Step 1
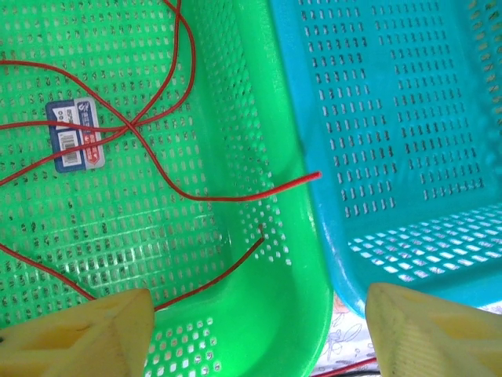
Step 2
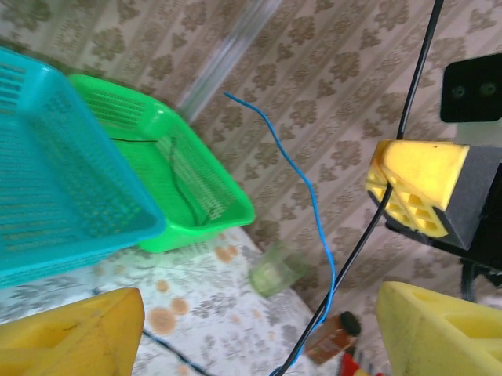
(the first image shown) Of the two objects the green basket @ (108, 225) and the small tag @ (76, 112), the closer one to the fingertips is the green basket.
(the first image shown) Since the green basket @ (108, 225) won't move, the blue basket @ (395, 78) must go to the left in the image to meet it.
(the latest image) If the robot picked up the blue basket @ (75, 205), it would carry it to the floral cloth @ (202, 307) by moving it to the right in the frame.
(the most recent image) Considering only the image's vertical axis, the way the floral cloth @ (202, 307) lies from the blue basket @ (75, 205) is down.
